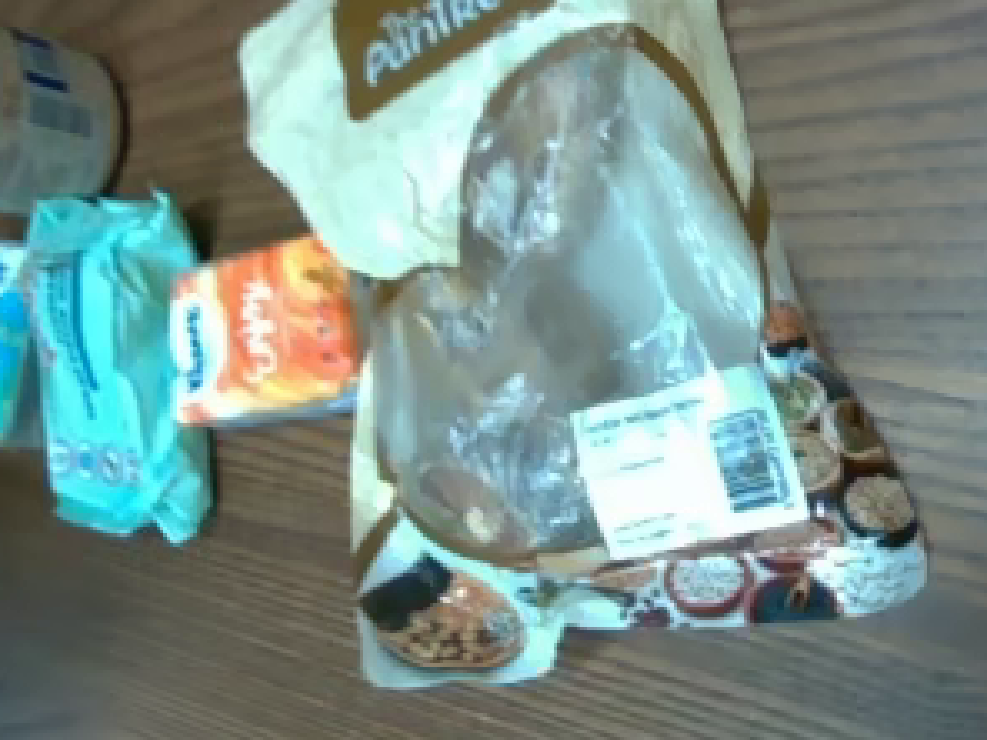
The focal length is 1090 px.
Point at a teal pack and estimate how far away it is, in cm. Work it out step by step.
Location: (111, 248)
Edge pixels: (110, 200), (127, 530)
Size in the image = √((127 − 110)² + (530 − 200)²) = 330 px
Real size ≈ 11.5 cm
Distance = focal length × real size ÷ size in the image = 1090 × 11.5 ÷ 330 = 38.0 cm
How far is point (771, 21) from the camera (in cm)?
28.1
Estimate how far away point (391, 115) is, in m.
0.290
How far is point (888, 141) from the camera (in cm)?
26.6
